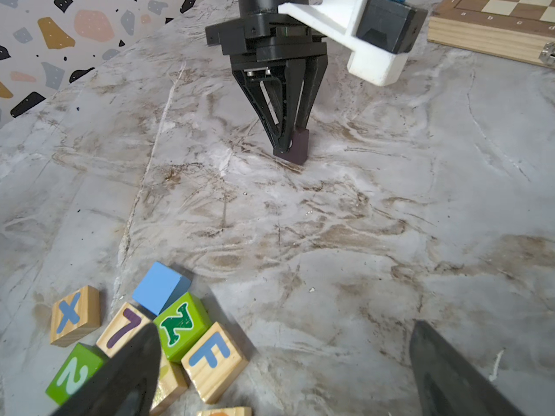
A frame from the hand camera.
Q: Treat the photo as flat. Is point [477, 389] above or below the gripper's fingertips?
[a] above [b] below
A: [b]
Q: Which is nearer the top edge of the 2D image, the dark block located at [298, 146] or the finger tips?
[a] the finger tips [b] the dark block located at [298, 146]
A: [b]
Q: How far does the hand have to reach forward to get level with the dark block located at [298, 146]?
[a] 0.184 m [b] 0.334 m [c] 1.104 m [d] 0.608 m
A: [a]
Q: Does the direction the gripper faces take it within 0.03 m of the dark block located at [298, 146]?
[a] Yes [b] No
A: [a]
